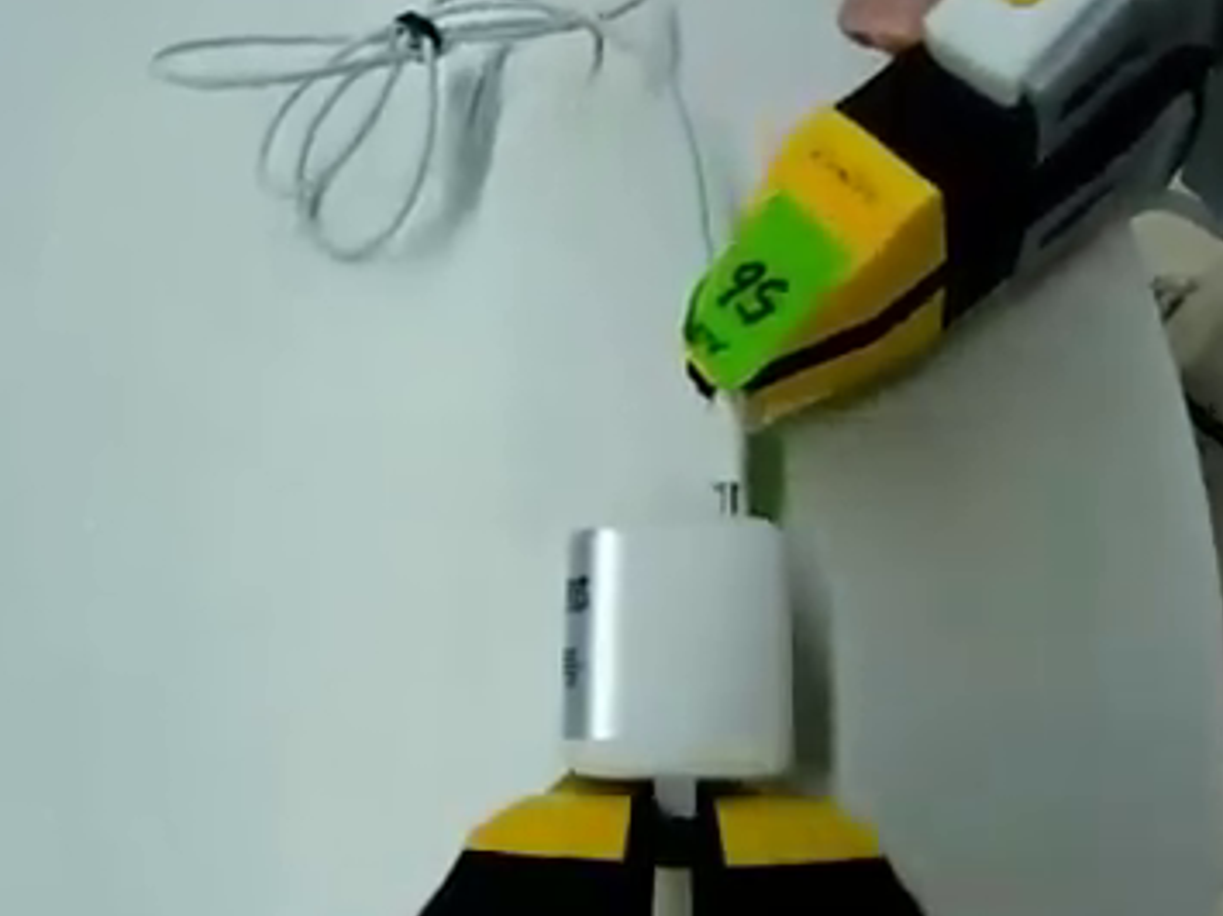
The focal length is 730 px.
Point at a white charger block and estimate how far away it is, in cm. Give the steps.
Pixel: (676, 607)
Edges: (566, 649), (790, 649)
Span in pixels = 790 - 566 = 224 px
Real span ≈ 3.4 cm
Depth = focal length × real span / span in pixels = 730 × 3.4 / 224 = 11.1 cm
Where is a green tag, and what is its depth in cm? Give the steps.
Pixel: (783, 263)
Edges: (702, 371), (814, 222)
Span in pixels = √((814 - 702)² + (371 - 222)²) = 186 px
Real span ≈ 3.1 cm
Depth = focal length × real span / span in pixels = 730 × 3.1 / 186 = 12.2 cm
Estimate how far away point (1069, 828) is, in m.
0.120
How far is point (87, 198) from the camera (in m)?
0.185
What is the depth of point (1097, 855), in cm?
11.6
